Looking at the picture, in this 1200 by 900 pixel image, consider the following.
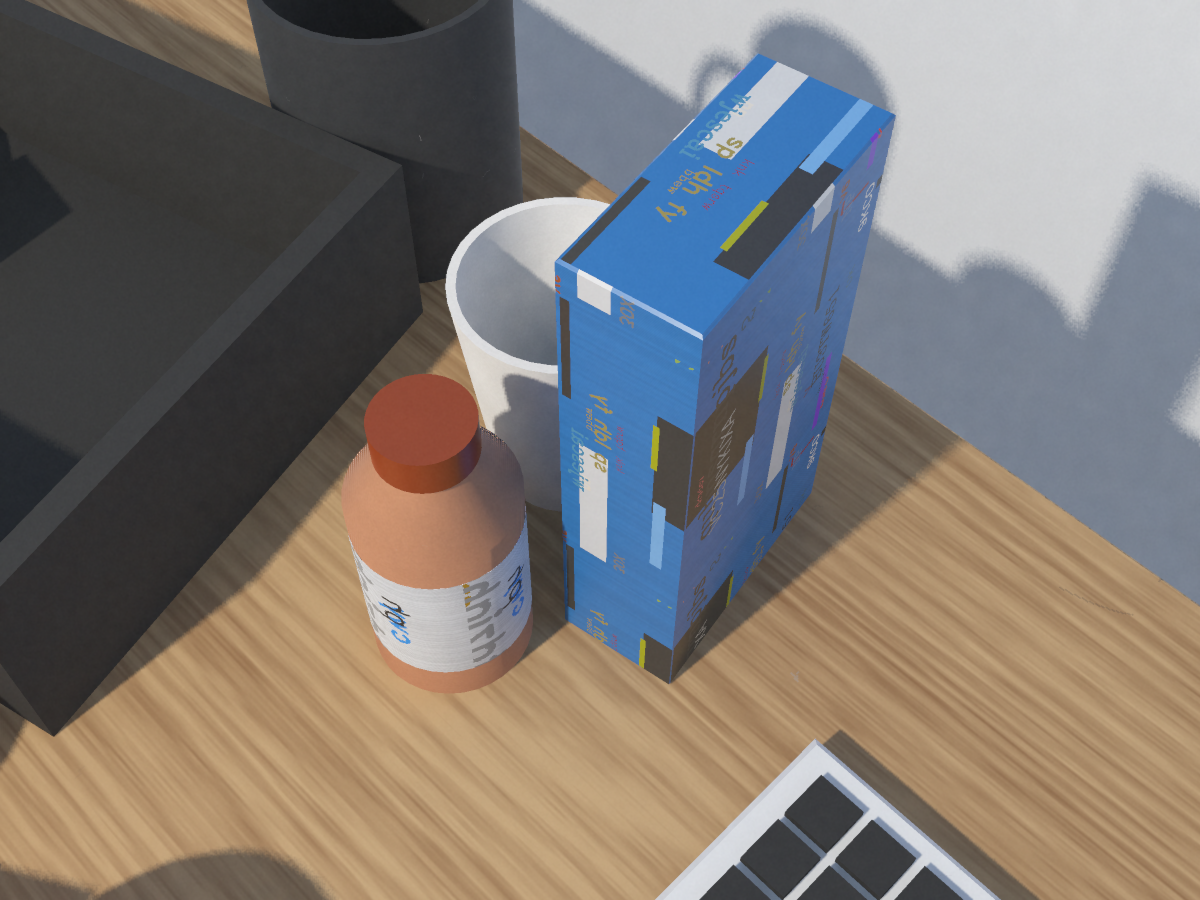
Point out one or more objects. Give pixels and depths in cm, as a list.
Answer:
- bottle (439,537): 38.9 cm

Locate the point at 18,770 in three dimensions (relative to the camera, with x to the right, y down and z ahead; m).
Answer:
(-0.177, 0.097, 0.440)

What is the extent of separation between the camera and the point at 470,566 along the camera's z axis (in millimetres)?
397

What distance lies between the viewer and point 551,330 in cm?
49.4

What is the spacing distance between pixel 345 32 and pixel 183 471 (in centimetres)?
20.2

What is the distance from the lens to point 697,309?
0.322 meters

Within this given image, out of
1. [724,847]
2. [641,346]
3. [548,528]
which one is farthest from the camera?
[548,528]

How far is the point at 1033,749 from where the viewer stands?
445 mm

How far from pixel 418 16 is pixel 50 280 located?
173 millimetres

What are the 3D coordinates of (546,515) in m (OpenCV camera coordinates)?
(-0.018, 0.022, 0.494)

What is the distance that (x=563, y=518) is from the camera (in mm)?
419

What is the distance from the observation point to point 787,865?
40.7 cm

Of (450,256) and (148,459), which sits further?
(450,256)

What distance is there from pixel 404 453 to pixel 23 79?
0.947 ft

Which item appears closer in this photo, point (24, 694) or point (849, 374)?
point (24, 694)

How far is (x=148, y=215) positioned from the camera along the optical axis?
1.869 feet

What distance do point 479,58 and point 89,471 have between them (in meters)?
0.188

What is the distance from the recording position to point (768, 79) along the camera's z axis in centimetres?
36.6
